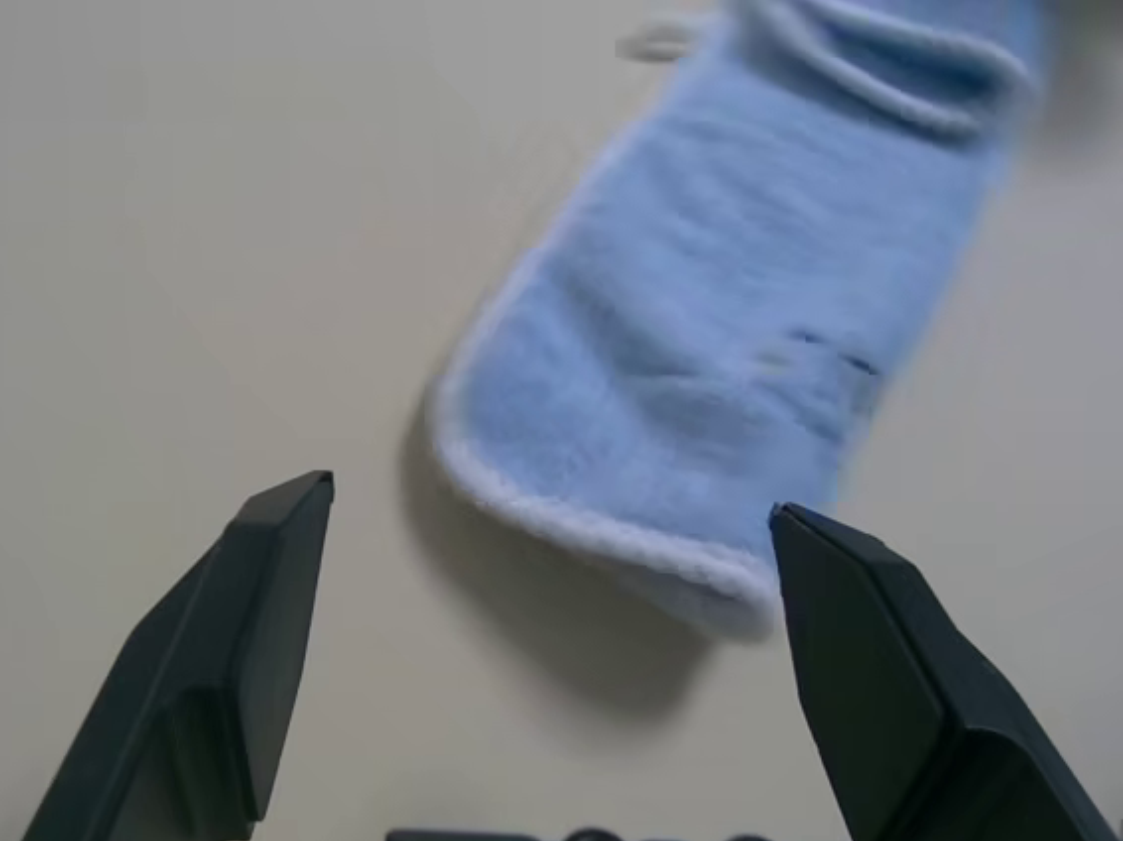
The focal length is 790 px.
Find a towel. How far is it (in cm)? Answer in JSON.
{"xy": [675, 369], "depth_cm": 21.8}
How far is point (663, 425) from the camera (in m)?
0.207
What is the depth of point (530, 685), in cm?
19.4
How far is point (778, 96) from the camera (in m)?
0.295
